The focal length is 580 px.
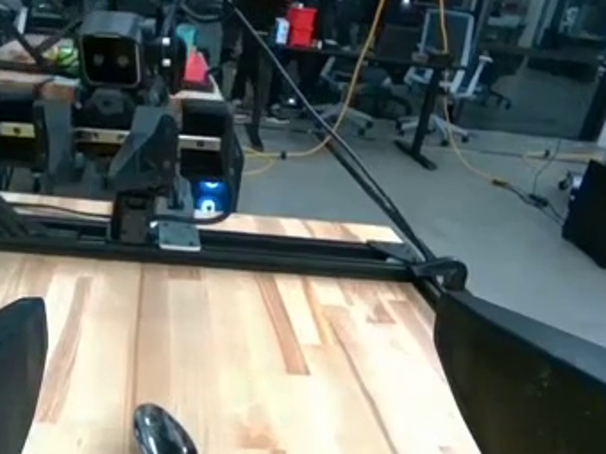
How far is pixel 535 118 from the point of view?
5.454 m

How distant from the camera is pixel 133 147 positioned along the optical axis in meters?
0.380

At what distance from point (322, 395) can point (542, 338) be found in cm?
45.7

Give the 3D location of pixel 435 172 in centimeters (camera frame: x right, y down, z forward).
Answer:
(95.3, -40.4, 455.4)

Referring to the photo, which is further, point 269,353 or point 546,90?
point 546,90

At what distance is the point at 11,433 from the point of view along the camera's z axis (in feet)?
0.280

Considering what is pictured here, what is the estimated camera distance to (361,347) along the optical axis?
2.043 ft

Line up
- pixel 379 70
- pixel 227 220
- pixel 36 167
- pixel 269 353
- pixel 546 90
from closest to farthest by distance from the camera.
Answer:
1. pixel 36 167
2. pixel 269 353
3. pixel 227 220
4. pixel 379 70
5. pixel 546 90

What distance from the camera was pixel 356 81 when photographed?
15.845 ft

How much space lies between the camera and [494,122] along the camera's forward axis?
5426 mm

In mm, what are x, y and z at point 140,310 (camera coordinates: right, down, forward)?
(-172, 88, 596)

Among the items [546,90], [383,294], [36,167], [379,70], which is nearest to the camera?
[36,167]

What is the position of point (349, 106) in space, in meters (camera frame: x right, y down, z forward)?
(0.367, -1.010, 5.027)

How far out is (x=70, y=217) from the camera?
723mm

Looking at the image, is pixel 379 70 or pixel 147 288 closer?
pixel 147 288

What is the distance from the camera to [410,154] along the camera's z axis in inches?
189.64

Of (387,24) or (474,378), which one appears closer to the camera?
(474,378)

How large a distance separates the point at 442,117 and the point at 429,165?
0.827 meters

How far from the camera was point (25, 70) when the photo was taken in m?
1.608

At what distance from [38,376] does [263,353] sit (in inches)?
19.19

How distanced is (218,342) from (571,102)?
552.4 centimetres

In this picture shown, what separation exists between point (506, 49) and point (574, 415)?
5564 millimetres

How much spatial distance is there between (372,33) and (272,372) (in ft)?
13.452
